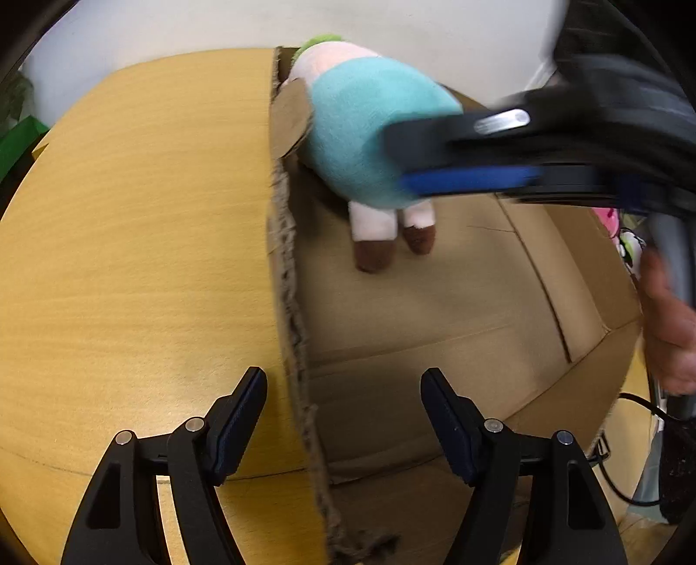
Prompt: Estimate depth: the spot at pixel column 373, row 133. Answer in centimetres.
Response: 8.9 cm

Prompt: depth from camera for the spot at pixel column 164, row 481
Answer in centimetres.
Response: 7.9 cm

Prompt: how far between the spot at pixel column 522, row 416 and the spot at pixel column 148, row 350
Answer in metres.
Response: 0.229 m

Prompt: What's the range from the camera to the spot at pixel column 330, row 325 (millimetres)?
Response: 136 mm

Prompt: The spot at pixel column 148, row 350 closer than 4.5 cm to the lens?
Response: No

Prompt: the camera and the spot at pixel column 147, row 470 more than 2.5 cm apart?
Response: Yes

